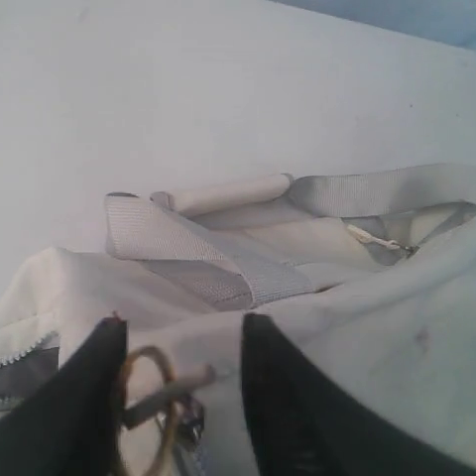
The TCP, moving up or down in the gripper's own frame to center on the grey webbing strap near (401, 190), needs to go 5.6 centimeters down.
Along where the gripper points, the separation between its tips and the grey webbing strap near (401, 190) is 30.2 centimeters.
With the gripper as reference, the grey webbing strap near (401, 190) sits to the right.
